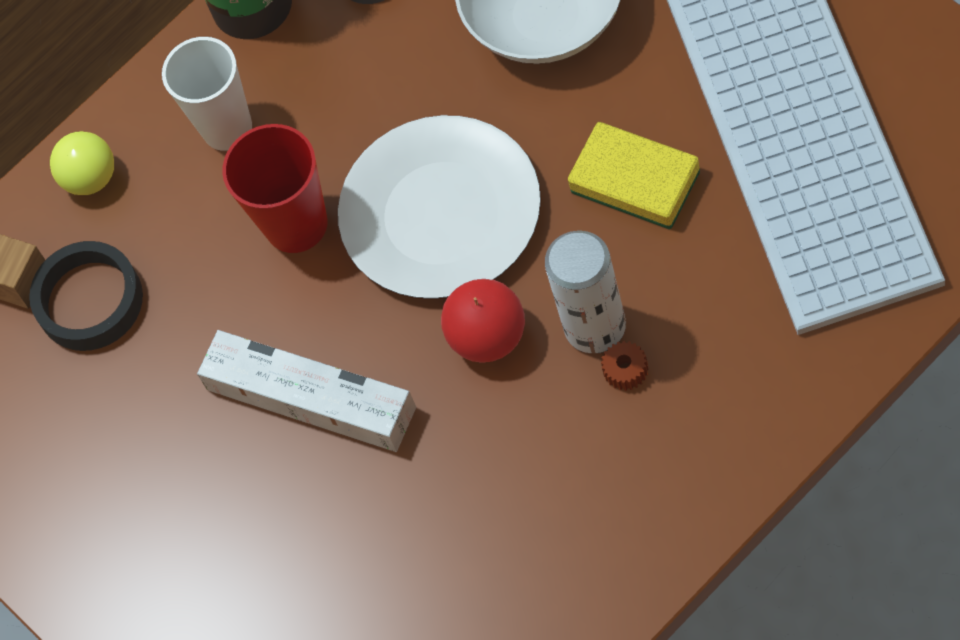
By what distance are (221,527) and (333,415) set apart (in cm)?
13.5

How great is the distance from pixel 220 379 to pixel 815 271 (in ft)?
1.68

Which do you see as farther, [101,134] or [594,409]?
[101,134]

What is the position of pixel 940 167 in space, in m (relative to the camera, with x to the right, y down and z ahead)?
(0.394, -0.131, 2.316)

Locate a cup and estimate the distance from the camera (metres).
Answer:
(272, 179), 2.367 metres

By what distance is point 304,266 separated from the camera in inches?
93.29

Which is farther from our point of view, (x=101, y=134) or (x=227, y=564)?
(x=101, y=134)

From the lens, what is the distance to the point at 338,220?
236.3 centimetres

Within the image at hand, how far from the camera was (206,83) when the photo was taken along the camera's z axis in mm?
2412

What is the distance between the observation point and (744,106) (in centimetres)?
235.4

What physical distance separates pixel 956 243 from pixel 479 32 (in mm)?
463

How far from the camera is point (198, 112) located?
235.3 cm

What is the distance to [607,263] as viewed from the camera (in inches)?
85.79

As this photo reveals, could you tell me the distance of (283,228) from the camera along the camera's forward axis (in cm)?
231.9

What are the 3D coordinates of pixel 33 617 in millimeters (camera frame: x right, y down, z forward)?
(-374, 249, 2267)

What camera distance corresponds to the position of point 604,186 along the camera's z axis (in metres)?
2.33

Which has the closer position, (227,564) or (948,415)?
(227,564)

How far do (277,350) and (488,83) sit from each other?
322 millimetres
